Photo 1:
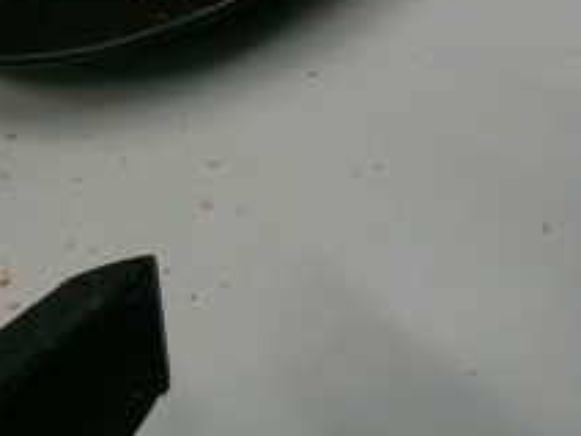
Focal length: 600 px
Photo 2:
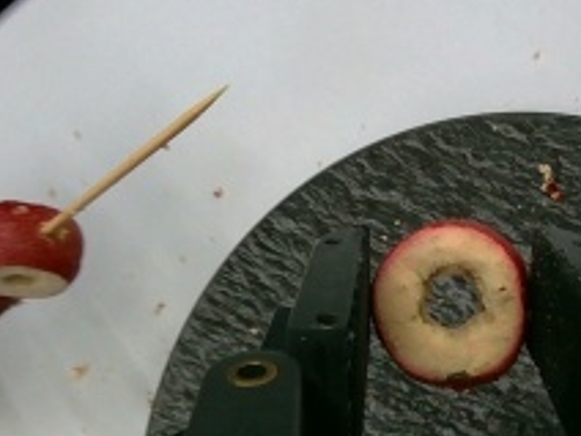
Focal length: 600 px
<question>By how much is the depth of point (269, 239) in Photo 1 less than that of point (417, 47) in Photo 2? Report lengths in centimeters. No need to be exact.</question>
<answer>11</answer>
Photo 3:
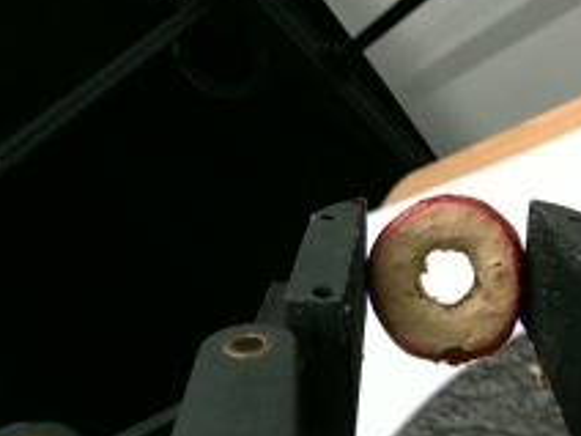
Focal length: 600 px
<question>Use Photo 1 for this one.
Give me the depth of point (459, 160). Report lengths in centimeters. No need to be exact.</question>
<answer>14</answer>
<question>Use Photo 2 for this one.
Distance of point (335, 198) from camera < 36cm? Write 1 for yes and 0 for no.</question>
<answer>1</answer>
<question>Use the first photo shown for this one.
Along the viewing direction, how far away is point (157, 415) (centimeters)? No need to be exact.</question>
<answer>13</answer>
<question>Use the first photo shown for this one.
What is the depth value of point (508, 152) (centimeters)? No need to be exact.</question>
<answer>14</answer>
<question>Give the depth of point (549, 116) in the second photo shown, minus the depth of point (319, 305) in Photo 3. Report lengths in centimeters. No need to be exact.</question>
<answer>11</answer>
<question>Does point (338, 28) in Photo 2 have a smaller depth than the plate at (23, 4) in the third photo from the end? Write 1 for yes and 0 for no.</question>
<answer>0</answer>
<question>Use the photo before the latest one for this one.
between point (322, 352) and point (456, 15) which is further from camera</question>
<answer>point (456, 15)</answer>
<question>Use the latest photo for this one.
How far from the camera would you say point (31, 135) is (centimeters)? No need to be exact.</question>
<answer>125</answer>
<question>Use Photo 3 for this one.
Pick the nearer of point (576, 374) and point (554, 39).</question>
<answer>point (576, 374)</answer>
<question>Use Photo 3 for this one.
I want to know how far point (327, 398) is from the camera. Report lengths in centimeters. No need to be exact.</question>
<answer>8</answer>
